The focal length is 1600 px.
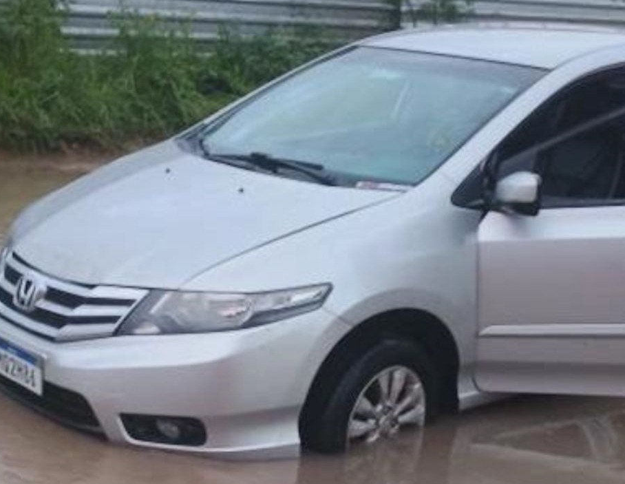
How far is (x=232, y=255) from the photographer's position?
5432 millimetres

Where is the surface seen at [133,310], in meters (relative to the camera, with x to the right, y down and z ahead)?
(-0.60, 0.23, 5.35)

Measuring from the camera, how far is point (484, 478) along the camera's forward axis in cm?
576

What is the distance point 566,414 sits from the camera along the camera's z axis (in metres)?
6.54

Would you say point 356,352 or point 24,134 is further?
point 24,134

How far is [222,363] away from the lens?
5239 millimetres

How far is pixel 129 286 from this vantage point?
213 inches

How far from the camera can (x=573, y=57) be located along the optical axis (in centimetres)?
636

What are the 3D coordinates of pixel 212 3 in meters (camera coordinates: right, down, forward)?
(-0.81, -1.92, 12.95)

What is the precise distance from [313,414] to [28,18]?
21.8ft

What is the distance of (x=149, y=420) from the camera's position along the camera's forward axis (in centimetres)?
540

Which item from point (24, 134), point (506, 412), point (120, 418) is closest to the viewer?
point (120, 418)

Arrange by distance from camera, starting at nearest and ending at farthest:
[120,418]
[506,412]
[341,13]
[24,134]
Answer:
[120,418] < [506,412] < [24,134] < [341,13]

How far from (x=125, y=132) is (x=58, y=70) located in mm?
667

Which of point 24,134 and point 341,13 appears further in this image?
point 341,13

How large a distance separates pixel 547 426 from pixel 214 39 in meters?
7.19

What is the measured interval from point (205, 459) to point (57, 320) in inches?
27.4

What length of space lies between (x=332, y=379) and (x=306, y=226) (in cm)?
54

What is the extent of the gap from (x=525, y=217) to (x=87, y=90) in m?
6.29

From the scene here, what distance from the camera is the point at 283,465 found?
553 centimetres

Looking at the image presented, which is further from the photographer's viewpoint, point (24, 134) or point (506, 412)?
point (24, 134)

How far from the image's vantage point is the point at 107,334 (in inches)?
211

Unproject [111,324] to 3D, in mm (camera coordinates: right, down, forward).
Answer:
(-671, 276, 5370)
